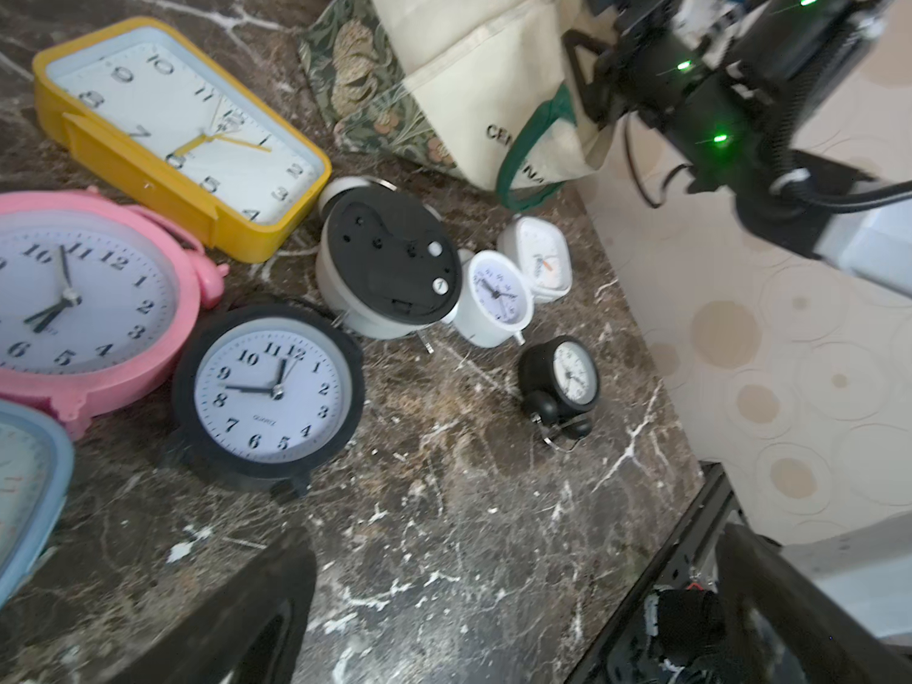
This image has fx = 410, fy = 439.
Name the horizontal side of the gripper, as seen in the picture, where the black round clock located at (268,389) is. Left
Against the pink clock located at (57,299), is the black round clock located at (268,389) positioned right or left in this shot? Right
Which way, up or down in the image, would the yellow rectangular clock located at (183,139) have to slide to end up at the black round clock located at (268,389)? Down
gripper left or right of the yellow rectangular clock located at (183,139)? Right
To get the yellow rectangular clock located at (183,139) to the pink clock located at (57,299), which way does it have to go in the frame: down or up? Down
